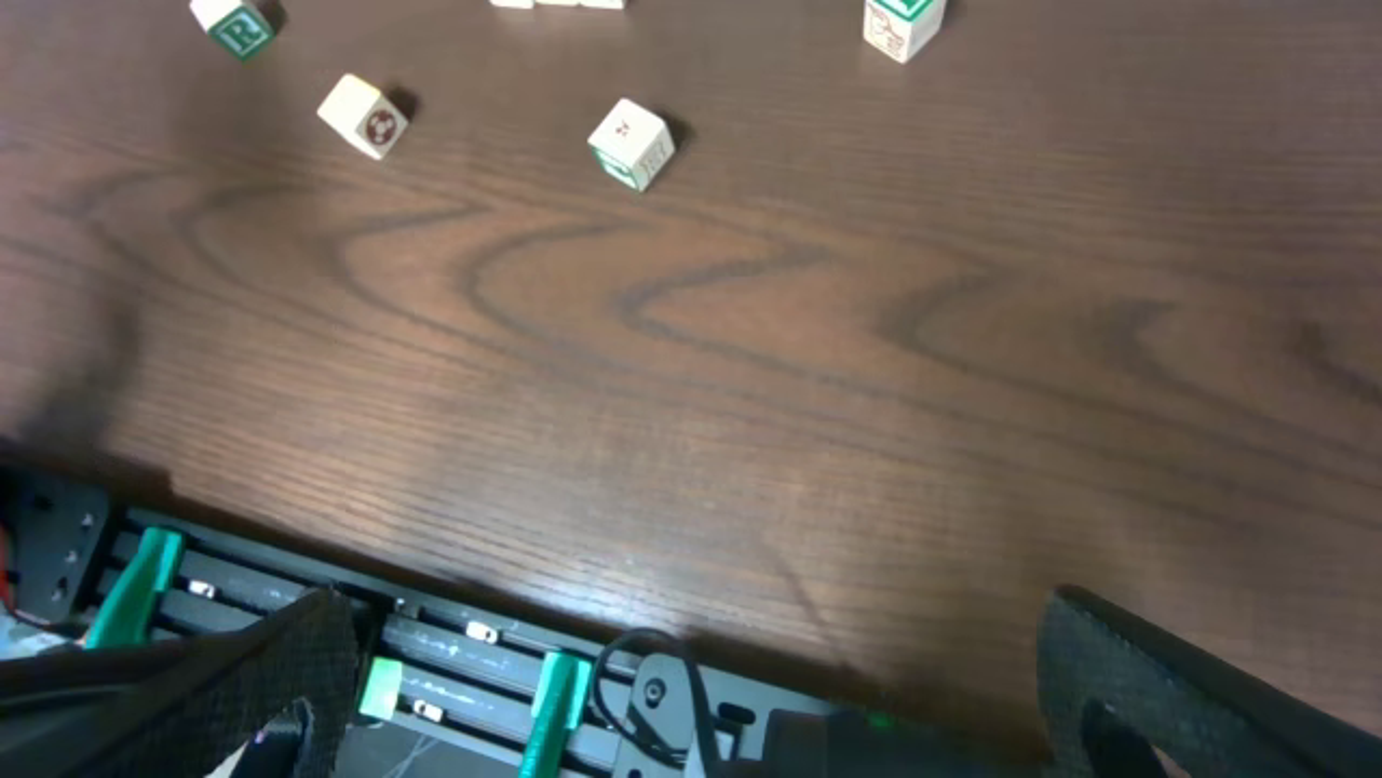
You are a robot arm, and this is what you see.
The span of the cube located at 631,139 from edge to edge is 3.9 cm.
